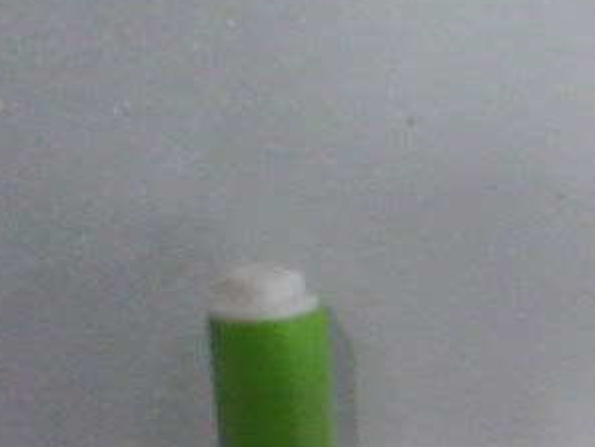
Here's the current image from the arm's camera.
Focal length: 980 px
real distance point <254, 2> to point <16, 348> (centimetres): 6
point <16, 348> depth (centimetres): 14
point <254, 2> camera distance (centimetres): 14
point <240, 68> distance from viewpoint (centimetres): 14
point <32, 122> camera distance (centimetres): 14
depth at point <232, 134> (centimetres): 14
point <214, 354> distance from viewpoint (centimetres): 13
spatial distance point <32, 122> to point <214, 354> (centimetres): 4
